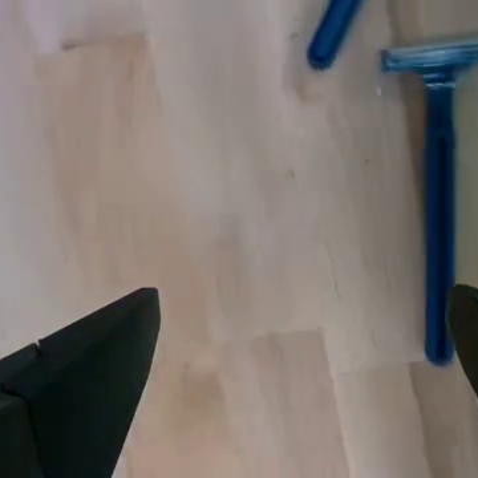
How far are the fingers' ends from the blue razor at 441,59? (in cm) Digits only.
9.8

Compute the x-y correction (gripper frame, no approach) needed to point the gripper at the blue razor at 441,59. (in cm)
right 4.5, then up 6.1

